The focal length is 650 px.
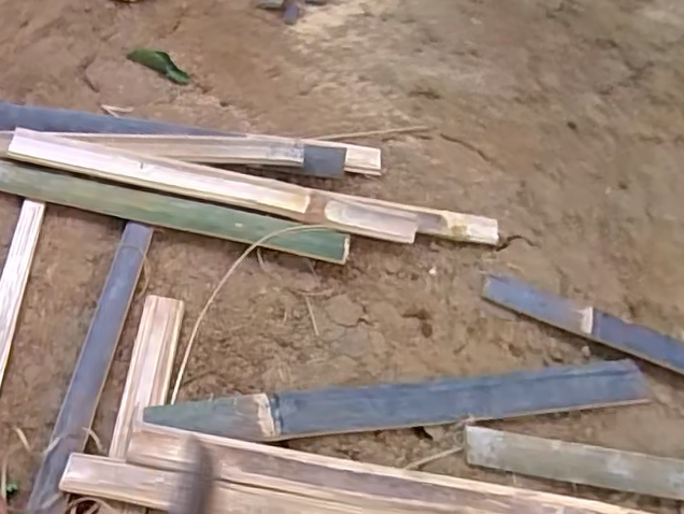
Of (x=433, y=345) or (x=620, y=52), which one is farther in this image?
(x=620, y=52)

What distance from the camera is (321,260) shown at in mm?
615

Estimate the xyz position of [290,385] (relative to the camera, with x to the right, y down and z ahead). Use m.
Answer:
(-0.044, 0.103, 0.544)

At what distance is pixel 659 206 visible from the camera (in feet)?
2.40

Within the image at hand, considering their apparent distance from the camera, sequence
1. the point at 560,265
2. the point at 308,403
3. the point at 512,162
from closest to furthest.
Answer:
the point at 308,403 < the point at 560,265 < the point at 512,162

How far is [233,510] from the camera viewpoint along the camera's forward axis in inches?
18.18

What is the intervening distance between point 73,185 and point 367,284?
29.8cm

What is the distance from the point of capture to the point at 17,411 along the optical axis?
49.5 cm

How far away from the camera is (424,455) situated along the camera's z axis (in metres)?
0.53

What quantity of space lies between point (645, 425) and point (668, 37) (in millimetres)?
526

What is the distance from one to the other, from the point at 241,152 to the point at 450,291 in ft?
0.78

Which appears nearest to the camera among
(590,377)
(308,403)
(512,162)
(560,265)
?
(308,403)

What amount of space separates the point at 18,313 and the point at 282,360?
235 mm

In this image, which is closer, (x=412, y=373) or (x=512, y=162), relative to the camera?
(x=412, y=373)

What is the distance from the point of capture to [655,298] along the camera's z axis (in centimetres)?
67.1

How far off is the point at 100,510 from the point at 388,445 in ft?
0.72

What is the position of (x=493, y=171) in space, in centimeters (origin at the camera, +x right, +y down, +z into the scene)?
(15.6, -9.4, 73.3)

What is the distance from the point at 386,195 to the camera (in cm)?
68.4

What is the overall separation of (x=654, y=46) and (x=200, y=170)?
1.967 feet

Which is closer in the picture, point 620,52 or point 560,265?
point 560,265

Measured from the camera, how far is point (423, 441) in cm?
54.0

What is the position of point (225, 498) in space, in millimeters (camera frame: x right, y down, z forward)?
(-84, 167, 467)

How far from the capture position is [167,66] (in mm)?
745
